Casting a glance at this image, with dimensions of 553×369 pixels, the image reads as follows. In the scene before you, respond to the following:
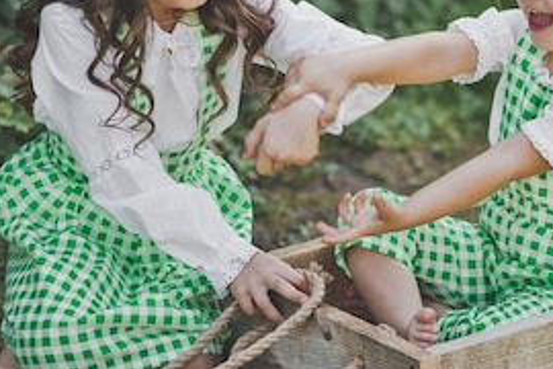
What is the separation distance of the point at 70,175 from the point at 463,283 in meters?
0.85

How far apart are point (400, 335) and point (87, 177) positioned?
0.73 meters

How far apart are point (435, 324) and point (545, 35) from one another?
23.9 inches

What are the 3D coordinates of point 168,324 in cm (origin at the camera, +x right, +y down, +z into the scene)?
(-21, 28, 319)

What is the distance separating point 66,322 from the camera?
10.3 feet

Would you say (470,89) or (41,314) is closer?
(41,314)

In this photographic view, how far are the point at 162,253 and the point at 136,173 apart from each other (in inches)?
9.6

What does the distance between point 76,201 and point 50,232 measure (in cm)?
8

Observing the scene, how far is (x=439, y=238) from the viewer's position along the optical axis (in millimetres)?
3308

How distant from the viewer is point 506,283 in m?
3.28

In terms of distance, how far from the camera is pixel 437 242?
10.8 ft

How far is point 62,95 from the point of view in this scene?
322 cm

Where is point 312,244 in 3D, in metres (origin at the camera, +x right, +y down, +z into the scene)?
(0.07, 0.12, 3.29)

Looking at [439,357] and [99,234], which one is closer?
[439,357]

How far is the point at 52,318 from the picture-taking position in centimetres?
314

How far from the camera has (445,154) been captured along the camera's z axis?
15.2 feet

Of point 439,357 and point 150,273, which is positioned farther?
point 150,273

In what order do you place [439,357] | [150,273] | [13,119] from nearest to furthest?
[439,357] → [150,273] → [13,119]

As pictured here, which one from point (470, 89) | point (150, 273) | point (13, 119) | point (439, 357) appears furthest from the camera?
point (470, 89)

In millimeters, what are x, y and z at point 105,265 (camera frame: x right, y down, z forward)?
(-347, 164, 3287)

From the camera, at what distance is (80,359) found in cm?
314

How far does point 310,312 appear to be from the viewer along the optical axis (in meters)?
3.00

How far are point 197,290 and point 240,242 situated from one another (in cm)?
17
